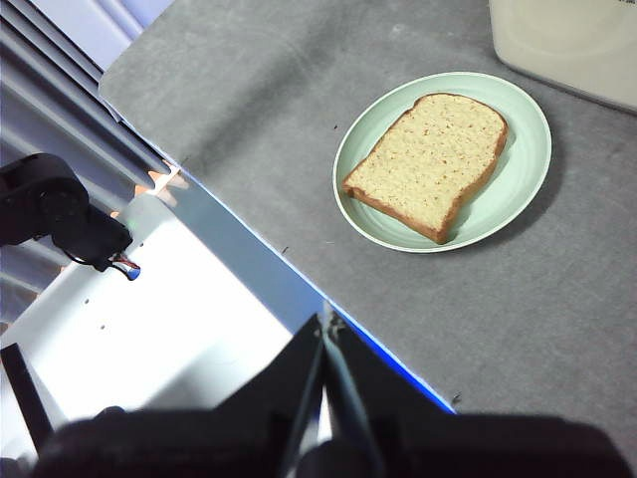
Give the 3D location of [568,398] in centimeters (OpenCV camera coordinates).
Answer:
(17.1, 11.4, 31.8)

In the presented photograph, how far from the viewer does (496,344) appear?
1.153ft

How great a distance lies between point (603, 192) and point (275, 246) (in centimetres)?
30.4

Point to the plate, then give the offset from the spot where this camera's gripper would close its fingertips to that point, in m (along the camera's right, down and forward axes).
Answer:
[519, 189], offset (0.168, -0.068, 0.260)

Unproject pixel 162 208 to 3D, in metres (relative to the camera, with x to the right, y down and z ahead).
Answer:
(-0.208, -0.037, 0.571)

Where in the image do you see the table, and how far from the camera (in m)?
(248,111), 0.586 m

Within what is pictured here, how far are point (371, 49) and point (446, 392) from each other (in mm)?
406

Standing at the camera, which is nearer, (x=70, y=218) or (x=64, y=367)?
(x=70, y=218)

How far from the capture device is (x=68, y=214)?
1.446 ft

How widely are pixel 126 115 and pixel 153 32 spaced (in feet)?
0.587

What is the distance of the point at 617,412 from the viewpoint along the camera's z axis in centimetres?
30.4

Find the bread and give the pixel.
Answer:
(431, 161)

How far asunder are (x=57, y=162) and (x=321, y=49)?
0.341 meters

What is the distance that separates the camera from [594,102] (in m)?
0.405

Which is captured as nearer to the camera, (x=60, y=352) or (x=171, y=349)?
(x=171, y=349)

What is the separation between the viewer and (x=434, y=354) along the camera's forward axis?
36.6cm

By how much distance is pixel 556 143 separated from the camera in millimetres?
406

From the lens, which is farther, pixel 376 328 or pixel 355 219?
pixel 355 219

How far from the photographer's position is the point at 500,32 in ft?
1.370

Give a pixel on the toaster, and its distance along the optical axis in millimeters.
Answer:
[567, 39], 363 millimeters

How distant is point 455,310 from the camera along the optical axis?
375 mm
